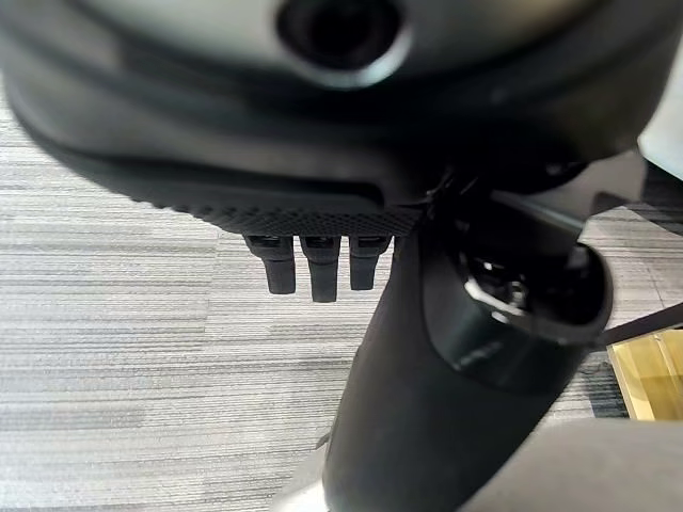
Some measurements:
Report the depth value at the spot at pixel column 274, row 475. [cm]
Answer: 47.5 cm
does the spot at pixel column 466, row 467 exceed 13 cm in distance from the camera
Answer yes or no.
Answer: no
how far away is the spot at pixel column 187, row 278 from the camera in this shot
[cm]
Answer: 54.3 cm
